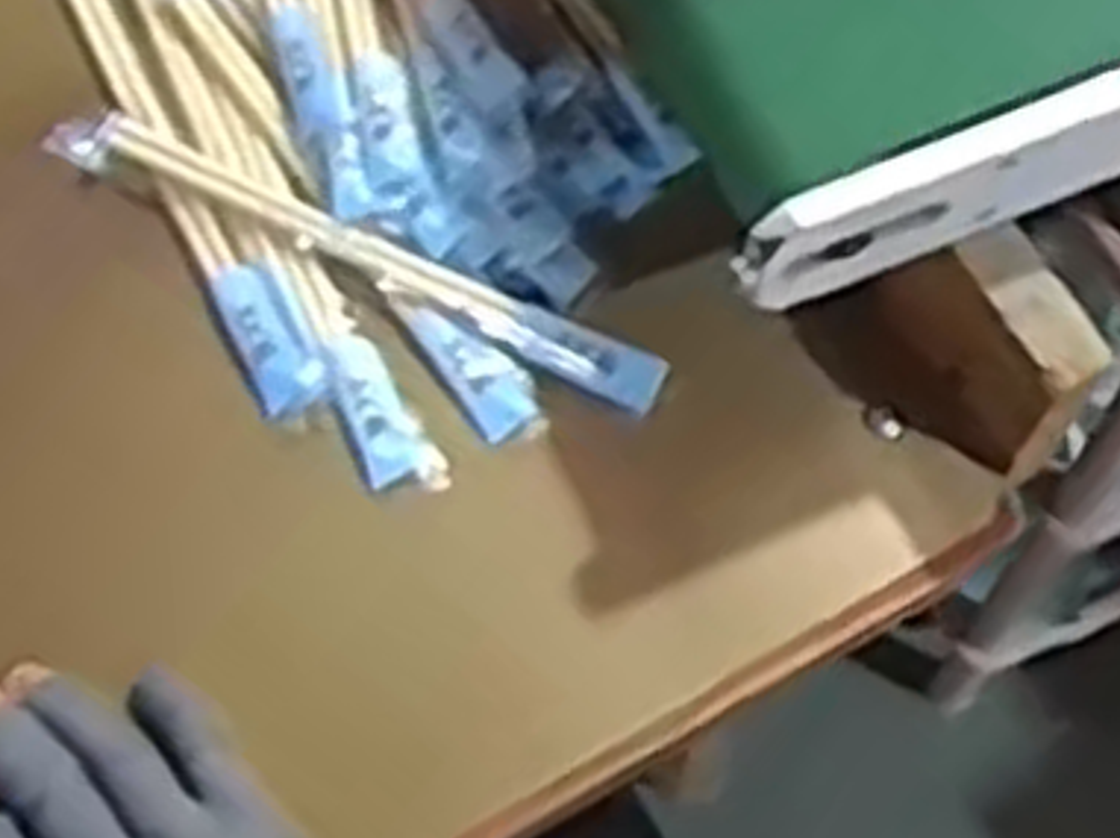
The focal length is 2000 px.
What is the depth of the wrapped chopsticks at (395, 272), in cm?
66.8
